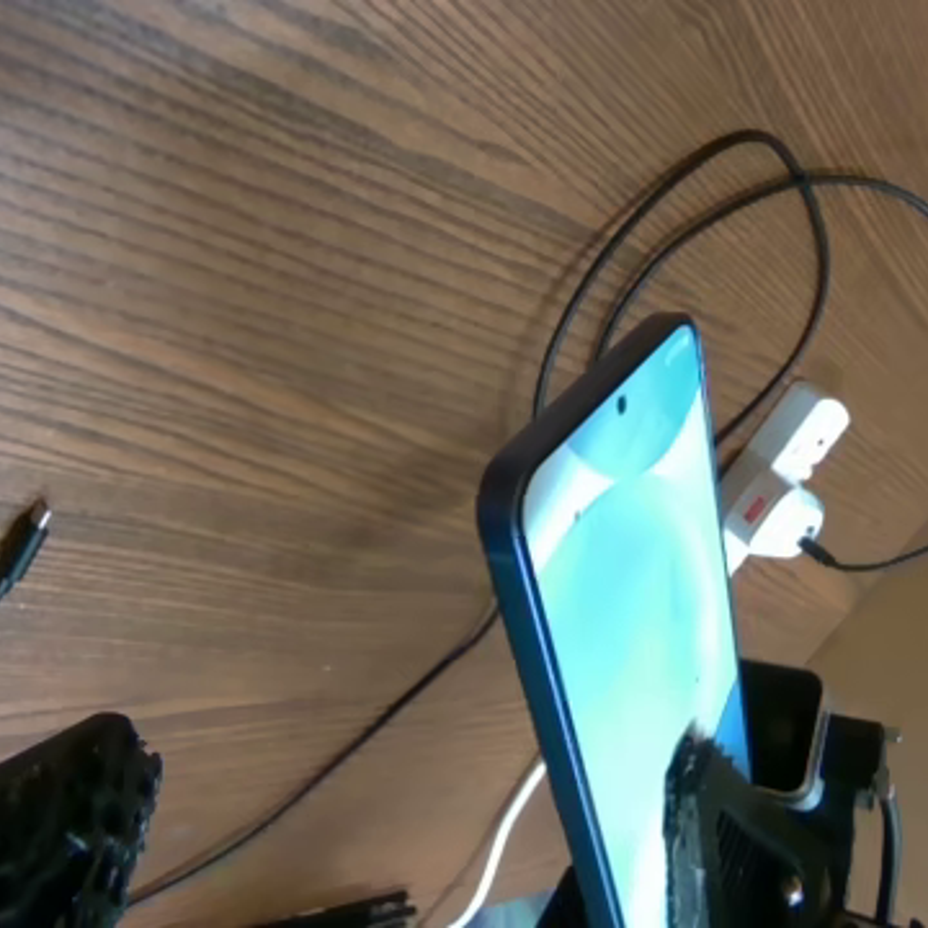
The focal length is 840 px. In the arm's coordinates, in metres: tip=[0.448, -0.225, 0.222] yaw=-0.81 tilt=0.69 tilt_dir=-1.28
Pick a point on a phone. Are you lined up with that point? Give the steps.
Phone: at (599, 529)
Spot straight below the gripper: (69, 129)
Gap right in the image ≈ 0.035 m
Gap up in the image ≈ -0.014 m
Image right, in the arm's axes = (cos(yaw), sin(yaw)) = (cos(-0.81), sin(-0.81)) = (0.689, -0.724)
Image up, in the arm's axes = (-sin(yaw), cos(yaw)) = (0.724, 0.689)
Move = gap right · image right + gap up · image up = 0.035 · (0.689, -0.724) + (-0.014) · (0.724, 0.689) = (0.014, -0.035) m
Target = tip + move = (0.448, -0.225) + (0.014, -0.035) = (0.462, -0.260) m
Distance to move = √(0.014² + (-0.035)²) = 0.038 m
Lined up (within 0.02 m)? 0.038 ≥ 0.02, so no
